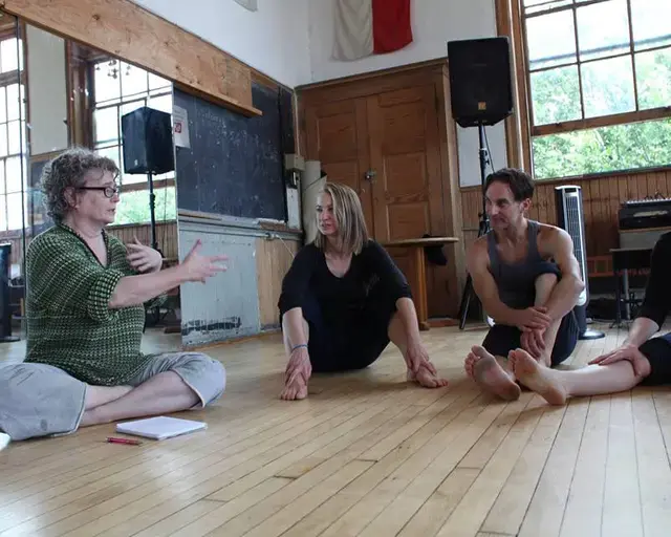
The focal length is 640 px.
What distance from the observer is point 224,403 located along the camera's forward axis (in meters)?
2.21

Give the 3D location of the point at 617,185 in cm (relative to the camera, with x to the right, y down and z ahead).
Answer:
(227, -67, 518)

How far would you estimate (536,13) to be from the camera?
5.58 metres

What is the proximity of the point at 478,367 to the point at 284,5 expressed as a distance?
198 inches

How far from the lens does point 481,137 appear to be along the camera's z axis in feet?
16.2

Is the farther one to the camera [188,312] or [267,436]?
[188,312]

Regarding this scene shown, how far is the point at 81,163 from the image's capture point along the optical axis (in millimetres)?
1913

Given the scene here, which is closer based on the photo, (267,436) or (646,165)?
(267,436)

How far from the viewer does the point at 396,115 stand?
5.84 meters

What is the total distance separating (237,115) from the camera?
5.17m

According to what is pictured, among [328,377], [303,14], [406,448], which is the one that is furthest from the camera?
[303,14]

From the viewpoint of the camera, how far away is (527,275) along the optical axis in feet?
7.97

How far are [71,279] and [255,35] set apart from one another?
169 inches

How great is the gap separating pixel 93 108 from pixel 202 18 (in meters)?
1.64

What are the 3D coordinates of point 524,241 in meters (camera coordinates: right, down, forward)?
(0.74, -0.10, 2.49)

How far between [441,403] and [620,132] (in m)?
4.12

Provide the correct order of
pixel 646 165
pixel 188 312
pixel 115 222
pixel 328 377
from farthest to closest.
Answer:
pixel 646 165 > pixel 188 312 > pixel 115 222 > pixel 328 377

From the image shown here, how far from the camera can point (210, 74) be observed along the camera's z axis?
4762mm

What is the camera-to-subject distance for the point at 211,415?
2.00 m

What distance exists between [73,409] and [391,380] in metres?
1.19

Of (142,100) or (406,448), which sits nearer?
(406,448)

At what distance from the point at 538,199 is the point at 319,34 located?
2.71 meters

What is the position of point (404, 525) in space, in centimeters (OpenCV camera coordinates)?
(11, 40, 100)
